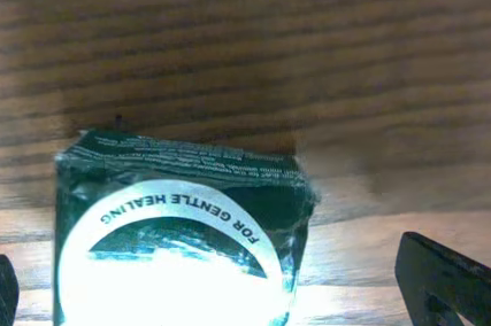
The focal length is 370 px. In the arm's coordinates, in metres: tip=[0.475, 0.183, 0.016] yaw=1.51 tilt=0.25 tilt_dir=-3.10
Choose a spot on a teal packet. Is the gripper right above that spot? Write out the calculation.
Teal packet: at (183, 212)
Where the gripper would land: (193, 277)
Error right in the picture ≈ -0.002 m
Error up in the picture ≈ 0.019 m
Picture right, in the arm's axes = (cos(yaw), sin(yaw)) = (cos(1.51), sin(1.51)) = (0.061, 0.998)
Picture up, in the arm's axes = (-sin(yaw), cos(yaw)) = (-0.998, 0.061)
Move = error right × picture right + error up × picture up = -0.002 × (0.061, 0.998) + 0.019 × (-0.998, 0.061) = (-0.019, -0.001) m
New position = tip + move = (0.475, 0.183) + (-0.019, -0.001) = (0.456, 0.182) m
Distance to move = √((-0.019)² + (-0.001)²) = 0.019 m
Lined up (within 0.02 m)? 0.019 < 0.02, so yes
